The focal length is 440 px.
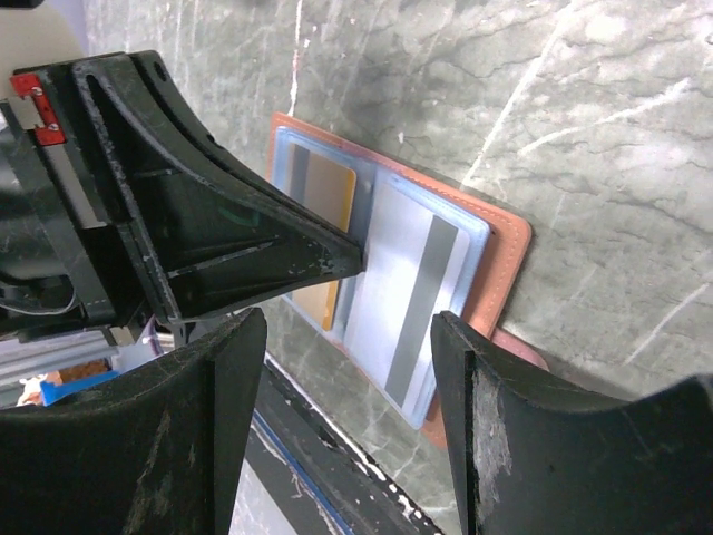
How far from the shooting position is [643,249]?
0.389ft

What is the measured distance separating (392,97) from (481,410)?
13.3 centimetres

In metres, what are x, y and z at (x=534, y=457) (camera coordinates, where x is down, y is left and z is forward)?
(0.028, -0.025, 0.063)

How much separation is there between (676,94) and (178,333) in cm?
42.0

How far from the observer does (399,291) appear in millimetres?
182

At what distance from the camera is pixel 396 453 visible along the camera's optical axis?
0.21 meters

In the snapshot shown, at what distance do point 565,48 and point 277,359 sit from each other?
242 millimetres

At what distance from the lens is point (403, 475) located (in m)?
0.21

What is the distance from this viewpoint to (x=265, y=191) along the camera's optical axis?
180 millimetres

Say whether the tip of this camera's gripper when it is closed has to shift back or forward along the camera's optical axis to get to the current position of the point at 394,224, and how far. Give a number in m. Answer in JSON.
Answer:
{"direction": "forward", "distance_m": 0.030}

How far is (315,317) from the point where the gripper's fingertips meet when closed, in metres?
0.10

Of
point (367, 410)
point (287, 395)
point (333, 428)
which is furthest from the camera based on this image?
point (287, 395)

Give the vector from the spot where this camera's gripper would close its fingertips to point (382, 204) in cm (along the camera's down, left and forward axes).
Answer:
(-4.2, -1.1, 3.4)

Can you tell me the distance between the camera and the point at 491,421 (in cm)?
8.4

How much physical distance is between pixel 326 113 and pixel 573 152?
0.404 ft

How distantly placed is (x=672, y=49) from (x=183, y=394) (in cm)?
13.8

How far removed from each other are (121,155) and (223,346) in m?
0.08

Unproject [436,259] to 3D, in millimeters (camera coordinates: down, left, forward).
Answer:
(-2, -27, 164)

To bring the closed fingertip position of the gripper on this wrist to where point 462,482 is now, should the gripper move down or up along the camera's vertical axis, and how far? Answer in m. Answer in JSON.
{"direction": "down", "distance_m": 0.038}

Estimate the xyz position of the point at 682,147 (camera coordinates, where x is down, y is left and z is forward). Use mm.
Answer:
(-29, -79, 108)

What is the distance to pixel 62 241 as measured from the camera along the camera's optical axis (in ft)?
0.48

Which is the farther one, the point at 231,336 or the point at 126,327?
the point at 126,327

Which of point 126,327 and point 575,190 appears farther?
point 126,327

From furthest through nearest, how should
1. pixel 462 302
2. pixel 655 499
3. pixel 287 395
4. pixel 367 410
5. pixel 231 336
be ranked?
pixel 287 395
pixel 367 410
pixel 462 302
pixel 231 336
pixel 655 499

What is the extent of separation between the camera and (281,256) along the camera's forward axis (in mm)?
185

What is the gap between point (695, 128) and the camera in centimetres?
10.6

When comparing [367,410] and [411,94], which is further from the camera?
[367,410]
